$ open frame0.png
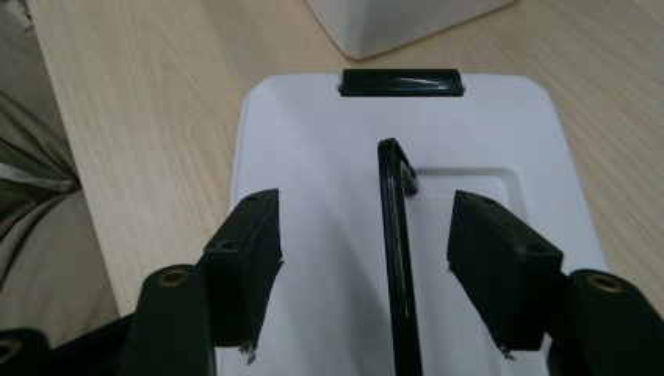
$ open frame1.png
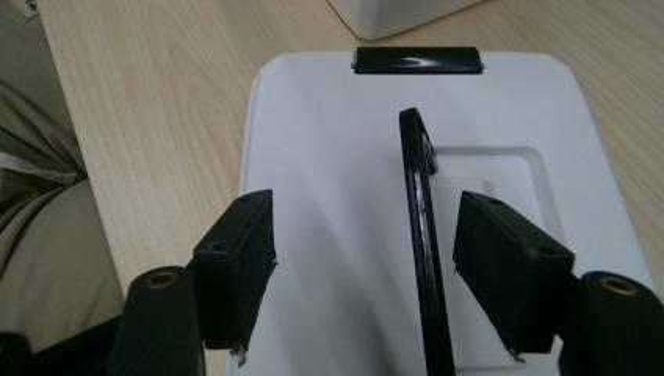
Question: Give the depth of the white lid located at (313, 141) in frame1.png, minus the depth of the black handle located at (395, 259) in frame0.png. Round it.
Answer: 4 centimetres

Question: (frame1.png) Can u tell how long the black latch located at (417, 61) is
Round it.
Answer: around 7 centimetres

